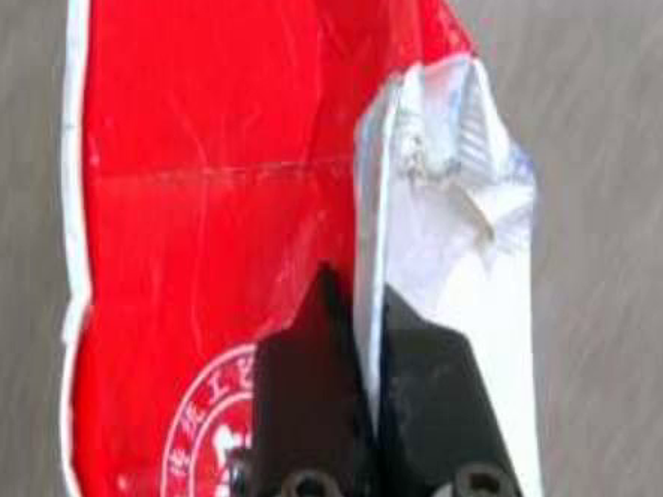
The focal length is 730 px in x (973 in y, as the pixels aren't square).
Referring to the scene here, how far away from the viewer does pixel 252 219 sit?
154 mm

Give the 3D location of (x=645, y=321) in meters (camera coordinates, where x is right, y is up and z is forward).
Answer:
(0.126, -0.022, 0.301)

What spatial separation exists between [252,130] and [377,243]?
4.6cm

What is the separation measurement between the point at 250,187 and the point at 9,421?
0.186m

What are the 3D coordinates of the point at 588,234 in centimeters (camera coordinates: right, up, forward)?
(10.7, 0.4, 31.4)

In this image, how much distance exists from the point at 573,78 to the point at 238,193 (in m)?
0.229

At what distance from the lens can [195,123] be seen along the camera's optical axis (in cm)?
15.7

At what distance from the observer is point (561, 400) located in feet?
0.951

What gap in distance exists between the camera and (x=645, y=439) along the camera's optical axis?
285 millimetres

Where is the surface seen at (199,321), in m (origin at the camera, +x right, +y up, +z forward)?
(-0.028, -0.012, 0.153)

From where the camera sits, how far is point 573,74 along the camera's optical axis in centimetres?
34.0

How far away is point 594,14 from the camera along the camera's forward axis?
0.351 metres

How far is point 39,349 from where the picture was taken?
0.298m

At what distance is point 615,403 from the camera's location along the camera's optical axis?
290 millimetres

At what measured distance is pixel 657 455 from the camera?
28.3 cm

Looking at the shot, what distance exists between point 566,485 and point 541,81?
13.7cm
